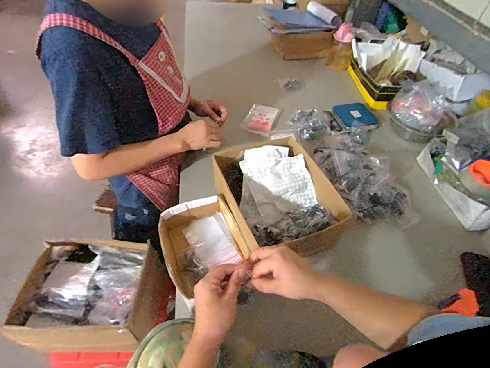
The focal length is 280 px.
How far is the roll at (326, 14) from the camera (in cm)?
145.3
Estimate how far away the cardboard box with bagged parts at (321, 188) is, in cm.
76.2
